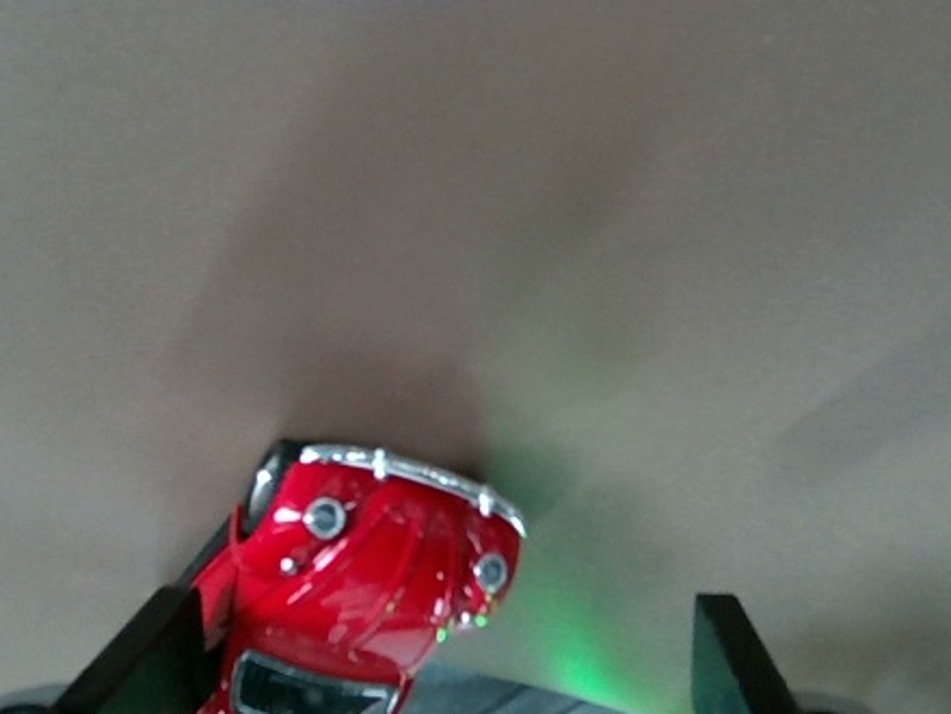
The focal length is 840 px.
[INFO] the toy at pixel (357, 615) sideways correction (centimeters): left 1.5
